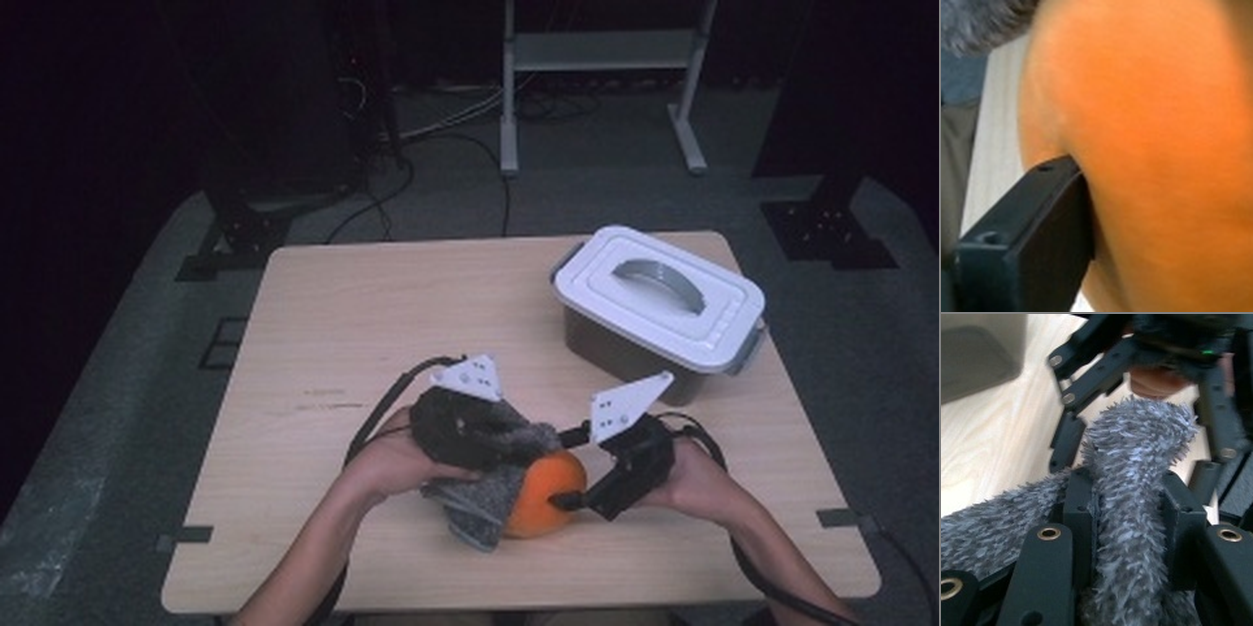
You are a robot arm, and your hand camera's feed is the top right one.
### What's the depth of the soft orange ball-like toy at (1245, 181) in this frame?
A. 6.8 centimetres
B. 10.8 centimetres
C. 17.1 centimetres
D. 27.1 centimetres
A. 6.8 centimetres

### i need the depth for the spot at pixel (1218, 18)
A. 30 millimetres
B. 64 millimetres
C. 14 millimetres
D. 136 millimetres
B. 64 millimetres

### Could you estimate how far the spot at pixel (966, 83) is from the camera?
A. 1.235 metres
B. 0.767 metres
A. 1.235 metres

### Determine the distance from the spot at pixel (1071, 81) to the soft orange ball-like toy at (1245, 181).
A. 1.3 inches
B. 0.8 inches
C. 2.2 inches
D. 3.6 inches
A. 1.3 inches

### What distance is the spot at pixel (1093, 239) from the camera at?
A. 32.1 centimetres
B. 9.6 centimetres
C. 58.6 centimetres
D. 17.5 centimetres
B. 9.6 centimetres

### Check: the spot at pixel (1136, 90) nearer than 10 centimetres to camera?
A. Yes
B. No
A. Yes

